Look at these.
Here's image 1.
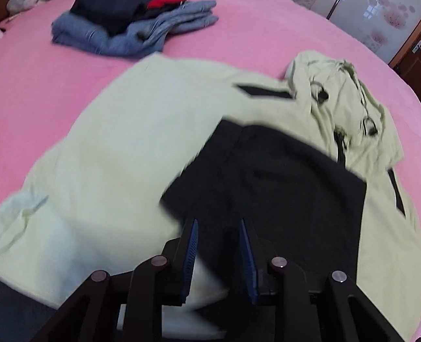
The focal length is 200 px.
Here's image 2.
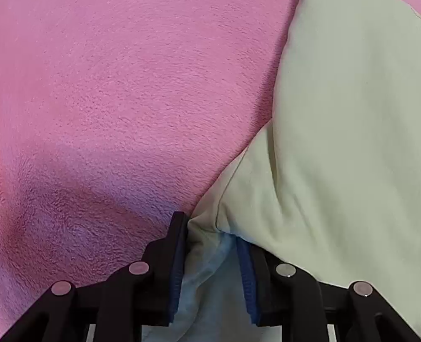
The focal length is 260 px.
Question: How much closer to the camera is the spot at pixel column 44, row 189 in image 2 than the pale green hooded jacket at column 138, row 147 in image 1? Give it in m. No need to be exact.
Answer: 0.05 m

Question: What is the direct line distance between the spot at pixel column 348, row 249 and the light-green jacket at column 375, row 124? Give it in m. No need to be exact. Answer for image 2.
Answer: 0.07 m

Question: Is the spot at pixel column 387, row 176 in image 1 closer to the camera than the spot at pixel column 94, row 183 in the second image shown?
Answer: no

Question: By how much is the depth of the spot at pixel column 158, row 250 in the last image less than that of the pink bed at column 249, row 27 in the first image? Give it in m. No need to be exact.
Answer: 0.28 m

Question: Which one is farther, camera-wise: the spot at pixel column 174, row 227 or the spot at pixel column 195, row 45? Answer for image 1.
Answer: the spot at pixel column 195, row 45

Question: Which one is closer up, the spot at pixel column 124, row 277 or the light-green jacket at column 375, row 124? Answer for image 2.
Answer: the spot at pixel column 124, row 277

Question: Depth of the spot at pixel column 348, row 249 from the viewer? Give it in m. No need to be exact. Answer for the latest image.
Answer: 0.11 m

